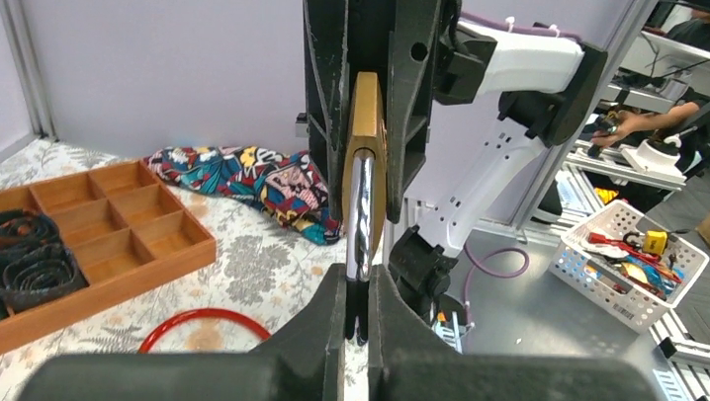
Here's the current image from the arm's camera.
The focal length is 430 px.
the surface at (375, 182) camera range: 16 centimetres.
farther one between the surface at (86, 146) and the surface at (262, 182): The surface at (86, 146).
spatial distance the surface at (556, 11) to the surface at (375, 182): 72 centimetres.
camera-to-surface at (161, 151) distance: 85 centimetres.
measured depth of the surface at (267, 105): 85 centimetres.
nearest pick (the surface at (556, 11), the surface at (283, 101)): The surface at (556, 11).
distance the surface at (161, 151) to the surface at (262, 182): 23 centimetres.
